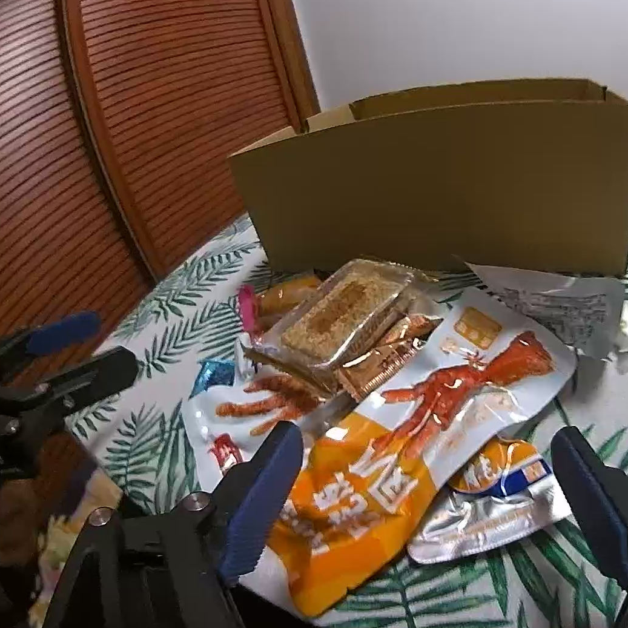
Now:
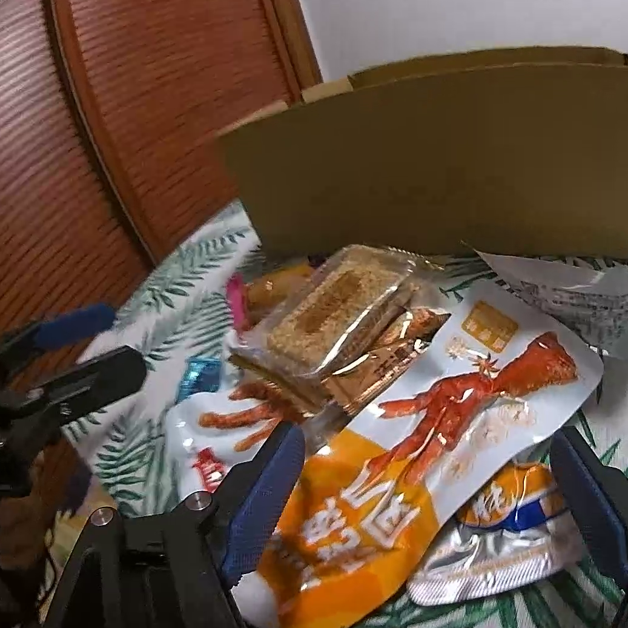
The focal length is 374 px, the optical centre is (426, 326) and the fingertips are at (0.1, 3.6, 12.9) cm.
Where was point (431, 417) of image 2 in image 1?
[427, 402]
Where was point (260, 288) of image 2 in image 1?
[272, 296]
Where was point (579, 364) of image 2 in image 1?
[554, 357]
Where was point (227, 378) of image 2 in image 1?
[241, 374]
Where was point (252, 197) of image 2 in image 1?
[261, 216]
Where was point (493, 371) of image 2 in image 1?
[480, 365]
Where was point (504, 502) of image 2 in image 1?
[492, 471]
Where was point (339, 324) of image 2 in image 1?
[347, 325]
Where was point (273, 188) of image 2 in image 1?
[282, 207]
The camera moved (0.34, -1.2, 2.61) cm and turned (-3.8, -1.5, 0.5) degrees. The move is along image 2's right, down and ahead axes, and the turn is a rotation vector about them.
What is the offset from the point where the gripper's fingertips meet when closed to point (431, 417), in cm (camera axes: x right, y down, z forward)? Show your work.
In image 1: (427, 402)
Lens distortion: small
Corrected for the turn = (427, 402) rotated by (3.8, 1.5, -0.5) degrees = (437, 376)
Disparity in y = 376 - 417 = -41 px
Pixels from centre = 376 - 326 = 50 px
Depth = (focal length · move down - pixels from centre · move ahead) / disparity = (374 · (-1.2) - 50 · 2.61) / (-41) = (-448.8 - 130.5) / (-41) = -579.3 / (-41) = 14.1 cm
Right of the camera = (x - centre x) · depth / focal length = (431 - 426) · 14.1 / 374 = 0.2 cm
Down from the camera = (y - centre y) · depth / focal length = (417 - 326) · 14.1 / 374 = 3.4 cm
From the fingertips = (right, down, depth) - fingertips = (0.2, 3.4, 14.1) - (0.1, 3.6, 12.9) = (0.1, -0.2, 1.2) cm
Between the fingers? maybe
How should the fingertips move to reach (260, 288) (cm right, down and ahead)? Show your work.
In image 1: (272, 296)
Lens distortion: too large to triangulate
Depth ≈ 21.7 cm
Right of the camera ≈ -10.4 cm
Down from the camera ≈ -2.3 cm
From the fingertips = (right, down, depth) - fingertips = (-10.4, -2.3, 21.7) - (0.1, 3.6, 12.9) = (-10.5, -5.9, 8.8) cm
Between the fingers? no
